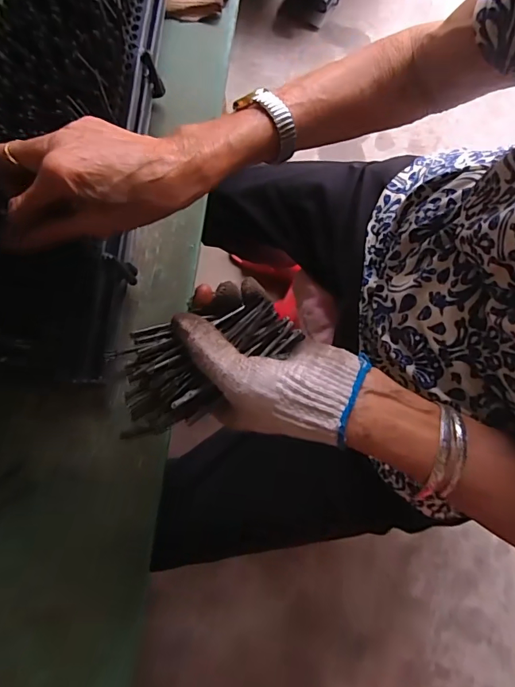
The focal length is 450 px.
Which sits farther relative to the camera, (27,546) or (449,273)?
(27,546)

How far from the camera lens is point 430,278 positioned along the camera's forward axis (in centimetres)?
36.1

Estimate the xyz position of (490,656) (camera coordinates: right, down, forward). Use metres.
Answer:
(0.436, 0.549, 0.941)

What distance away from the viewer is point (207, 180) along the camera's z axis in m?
0.293

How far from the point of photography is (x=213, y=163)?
29.0cm

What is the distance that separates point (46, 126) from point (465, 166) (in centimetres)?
36.9

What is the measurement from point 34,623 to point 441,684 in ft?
2.695

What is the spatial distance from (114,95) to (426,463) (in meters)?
0.397

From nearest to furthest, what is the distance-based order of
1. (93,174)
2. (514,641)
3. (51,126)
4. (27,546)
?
(93,174), (51,126), (27,546), (514,641)

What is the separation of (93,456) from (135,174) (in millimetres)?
261

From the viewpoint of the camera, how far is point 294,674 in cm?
94.4

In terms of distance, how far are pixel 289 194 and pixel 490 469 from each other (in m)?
0.365

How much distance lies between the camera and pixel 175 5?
19.22 inches

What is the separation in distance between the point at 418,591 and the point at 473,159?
2.765 ft

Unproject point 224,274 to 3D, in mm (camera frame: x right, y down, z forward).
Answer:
(-76, -188, 1077)

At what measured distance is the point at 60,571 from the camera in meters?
0.412

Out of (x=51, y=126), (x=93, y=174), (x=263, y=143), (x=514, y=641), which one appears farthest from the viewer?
(x=514, y=641)

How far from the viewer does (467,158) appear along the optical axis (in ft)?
1.323

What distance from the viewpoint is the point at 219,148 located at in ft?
0.949

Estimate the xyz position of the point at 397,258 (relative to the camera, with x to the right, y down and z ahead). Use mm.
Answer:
(133, -88, 406)

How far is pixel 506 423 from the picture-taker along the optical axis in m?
0.343

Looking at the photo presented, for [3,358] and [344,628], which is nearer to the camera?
[3,358]

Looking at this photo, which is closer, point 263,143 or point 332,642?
point 263,143
